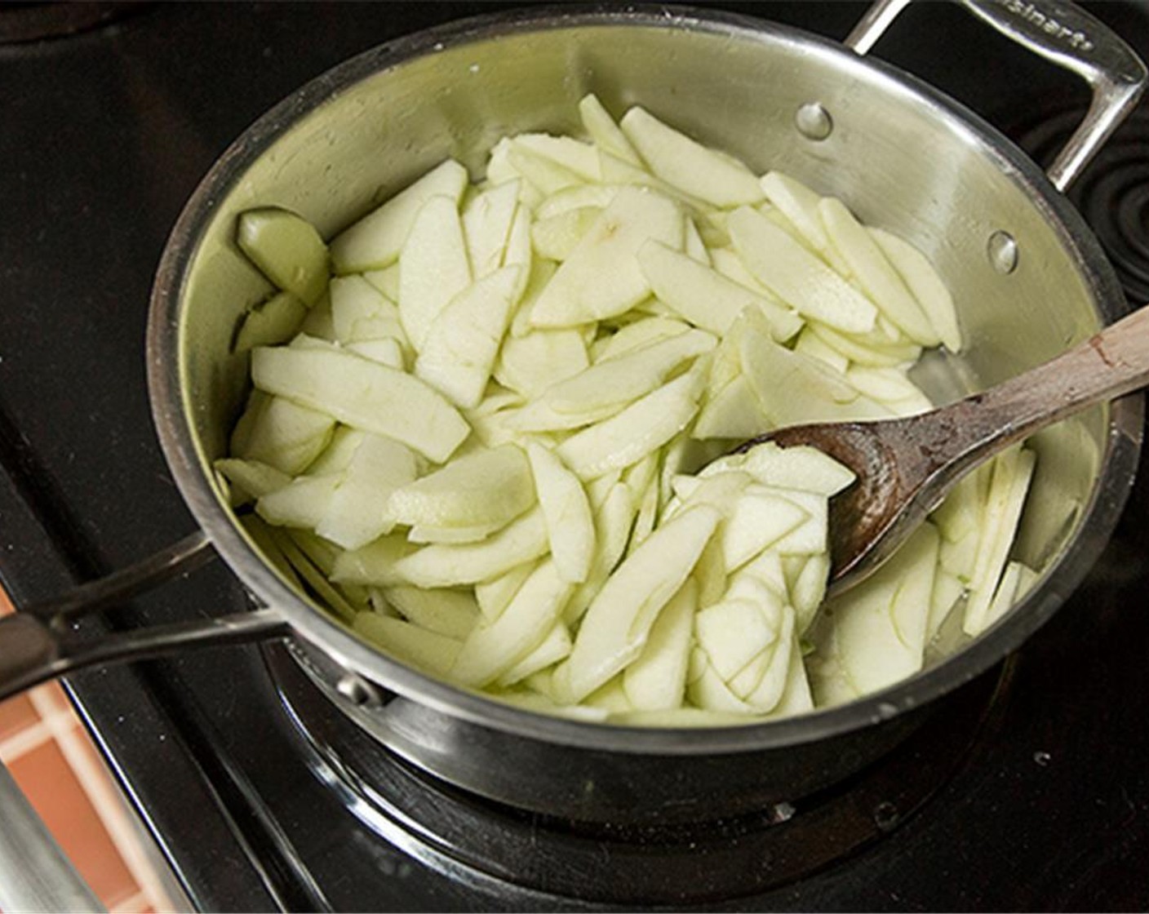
Estimate the actual length of the pale green apple slice near 362,396.
A) 2.9 centimetres
B) 4.4 centimetres
C) 6.6 centimetres
D) 1.9 centimetres
Answer: C
I'm curious how wide the pale green apple slice near 362,396 is.
Answer: 1.9 centimetres.
Along the viewing direction, how far away is the pale green apple slice near 362,396?
A) 67.0 centimetres
B) 9.9 centimetres
C) 35.4 centimetres
D) 18.7 centimetres
Answer: A
